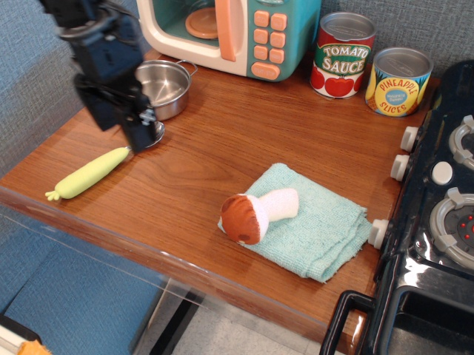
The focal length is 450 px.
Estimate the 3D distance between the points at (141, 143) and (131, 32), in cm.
9.4
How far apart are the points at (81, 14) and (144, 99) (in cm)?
7.8
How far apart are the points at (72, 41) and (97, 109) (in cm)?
9.5
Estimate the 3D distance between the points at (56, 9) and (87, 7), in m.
0.022
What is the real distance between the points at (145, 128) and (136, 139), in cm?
1.6
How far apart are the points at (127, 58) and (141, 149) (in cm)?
7.7
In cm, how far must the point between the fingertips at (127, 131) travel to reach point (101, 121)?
3.0
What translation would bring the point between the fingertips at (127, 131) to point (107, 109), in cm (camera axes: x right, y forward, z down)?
-2.2, 0.8, -2.1
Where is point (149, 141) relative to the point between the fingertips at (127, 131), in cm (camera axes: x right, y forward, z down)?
2.5, -1.9, 1.1
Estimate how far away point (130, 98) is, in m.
0.361
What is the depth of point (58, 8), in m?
0.326
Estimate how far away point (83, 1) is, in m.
0.324
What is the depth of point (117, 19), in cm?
35.0
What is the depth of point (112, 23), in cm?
34.9
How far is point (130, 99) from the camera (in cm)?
36.0
